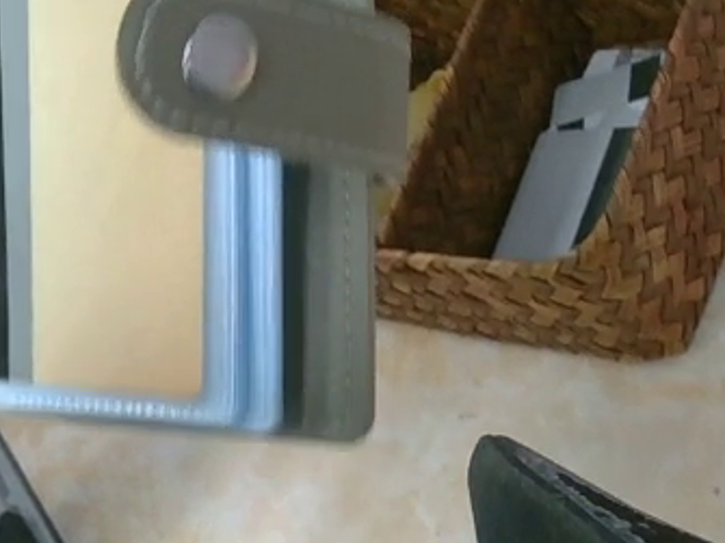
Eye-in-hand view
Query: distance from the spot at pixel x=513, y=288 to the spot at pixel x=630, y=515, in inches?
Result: 9 inches
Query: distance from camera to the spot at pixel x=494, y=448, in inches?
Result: 6 inches
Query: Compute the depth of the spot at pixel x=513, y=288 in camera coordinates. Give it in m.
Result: 0.35 metres
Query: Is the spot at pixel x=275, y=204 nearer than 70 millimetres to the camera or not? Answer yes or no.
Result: No
